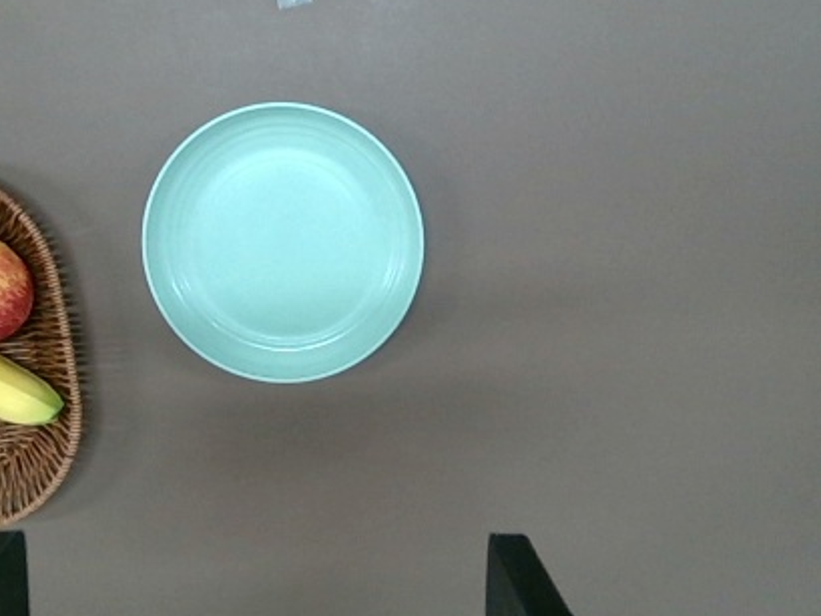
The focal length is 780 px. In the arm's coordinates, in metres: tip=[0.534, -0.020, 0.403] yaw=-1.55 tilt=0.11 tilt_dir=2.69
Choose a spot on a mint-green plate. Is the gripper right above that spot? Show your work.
Mint-green plate: at (284, 225)
Spot straight below the gripper: (323, 238)
Gap right in the image ≈ -0.028 m
Gap up in the image ≈ 0.010 m
Image right, in the arm's axes = (cos(yaw), sin(yaw)) = (cos(-1.55), sin(-1.55)) = (0.021, -1.000)
Image up, in the arm's axes = (-sin(yaw), cos(yaw)) = (1.000, 0.021)
Move = gap right × image right + gap up × image up = -0.028 × (0.021, -1.000) + 0.010 × (1.000, 0.021) = (0.009, 0.028) m
New position = tip + move = (0.534, -0.020) + (0.009, 0.028) = (0.543, 0.008) m
Distance to move = √(0.009² + 0.028²) = 0.029 m
Lined up (within 0.02 m)? 0.029 ≥ 0.02, so no
